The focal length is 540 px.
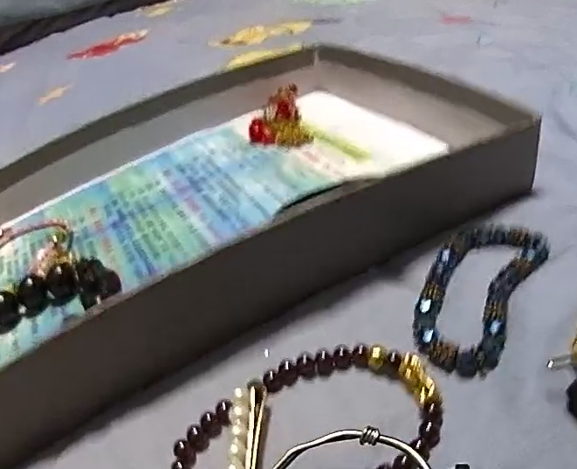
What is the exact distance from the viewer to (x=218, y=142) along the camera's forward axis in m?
0.316

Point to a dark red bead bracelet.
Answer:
[301,425]

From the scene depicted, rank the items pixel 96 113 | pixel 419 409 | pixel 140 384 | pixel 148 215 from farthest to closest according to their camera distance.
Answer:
pixel 96 113
pixel 148 215
pixel 140 384
pixel 419 409

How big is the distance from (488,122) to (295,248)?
12.3 cm

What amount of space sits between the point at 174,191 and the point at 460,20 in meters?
0.445

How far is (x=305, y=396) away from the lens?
0.149m

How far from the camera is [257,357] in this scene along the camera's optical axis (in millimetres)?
165

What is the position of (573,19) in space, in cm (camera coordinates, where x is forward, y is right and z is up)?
(59.0, 33.7, 29.8)

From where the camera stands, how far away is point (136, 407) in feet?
0.513

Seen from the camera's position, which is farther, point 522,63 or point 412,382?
point 522,63

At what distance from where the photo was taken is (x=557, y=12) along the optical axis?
0.631 meters

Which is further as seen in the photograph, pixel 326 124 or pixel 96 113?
pixel 96 113

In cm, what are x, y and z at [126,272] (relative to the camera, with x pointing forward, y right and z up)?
(22.4, -7.0, -1.3)

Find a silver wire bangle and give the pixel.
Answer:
[353,451]

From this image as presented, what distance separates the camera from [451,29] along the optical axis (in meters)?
0.529

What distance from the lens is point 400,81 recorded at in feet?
0.950

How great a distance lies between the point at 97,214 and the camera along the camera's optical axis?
0.906 ft

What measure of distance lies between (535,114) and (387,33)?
1.153 feet

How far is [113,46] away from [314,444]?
728 millimetres

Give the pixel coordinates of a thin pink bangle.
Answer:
(13,251)
